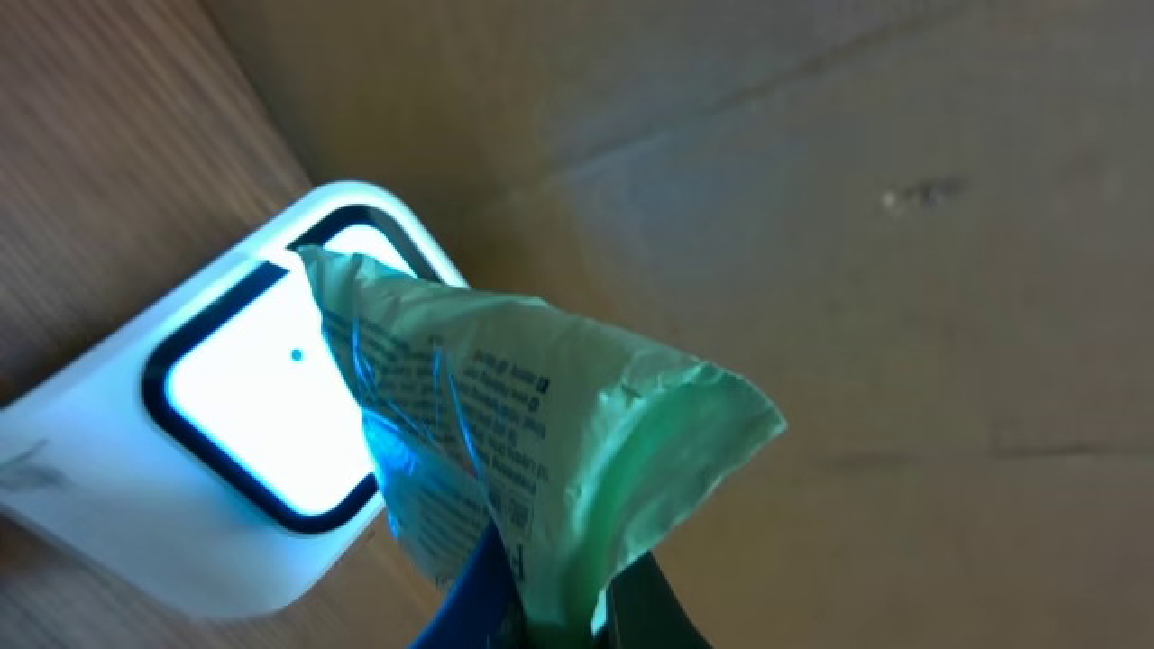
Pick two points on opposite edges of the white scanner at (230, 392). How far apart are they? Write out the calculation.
Actual span ≈ 8.6 cm
Edges: (164, 298), (343, 553)
Apparent span = √((343 - 164)² + (553 - 298)²) = 312 px
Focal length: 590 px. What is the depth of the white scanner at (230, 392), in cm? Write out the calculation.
Distance = focal length × actual span / apparent span = 590 × 8.6 / 312 = 16.3 cm
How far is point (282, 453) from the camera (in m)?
0.16
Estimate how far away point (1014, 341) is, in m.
0.18
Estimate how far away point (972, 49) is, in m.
0.15
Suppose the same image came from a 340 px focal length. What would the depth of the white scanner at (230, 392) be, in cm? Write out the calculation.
Distance = focal length × actual span / apparent span = 340 × 8.6 / 312 = 9.4 cm
